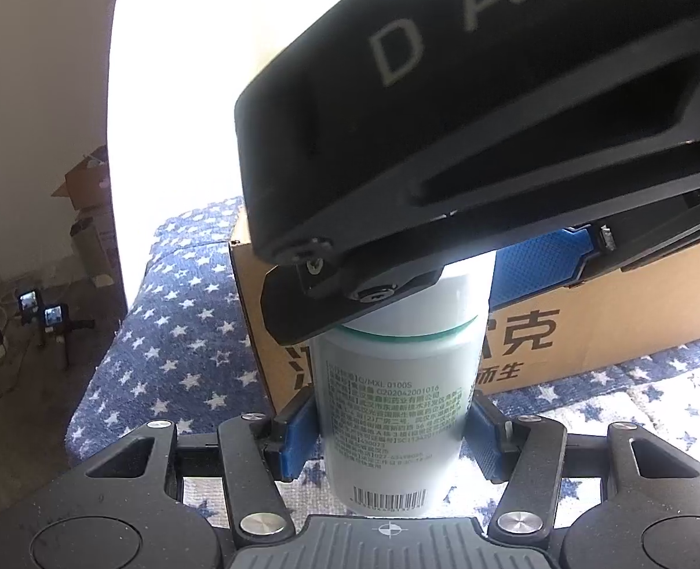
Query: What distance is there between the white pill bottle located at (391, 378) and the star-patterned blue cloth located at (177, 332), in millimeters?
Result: 249 mm
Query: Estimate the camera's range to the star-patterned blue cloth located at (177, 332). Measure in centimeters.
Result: 30.6 cm
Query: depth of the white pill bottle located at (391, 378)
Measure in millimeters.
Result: 100 mm
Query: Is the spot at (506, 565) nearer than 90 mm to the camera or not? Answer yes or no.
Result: yes
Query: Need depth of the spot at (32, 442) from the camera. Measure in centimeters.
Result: 77.0 cm
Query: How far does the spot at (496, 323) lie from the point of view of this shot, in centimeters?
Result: 20.5 cm
